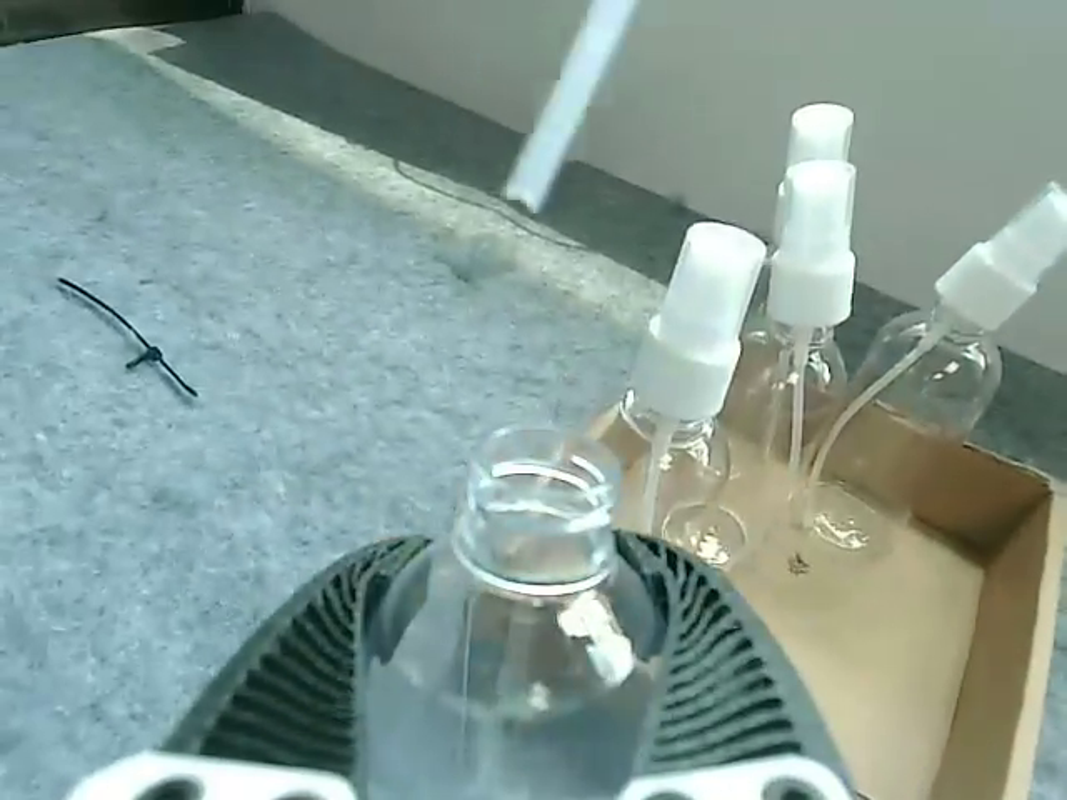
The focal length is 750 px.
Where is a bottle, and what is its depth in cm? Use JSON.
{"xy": [517, 637], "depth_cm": 10.0}
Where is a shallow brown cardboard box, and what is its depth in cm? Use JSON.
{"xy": [917, 637], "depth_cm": 26.5}
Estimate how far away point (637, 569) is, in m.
0.11
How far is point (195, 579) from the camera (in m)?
0.24
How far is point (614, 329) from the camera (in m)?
0.38
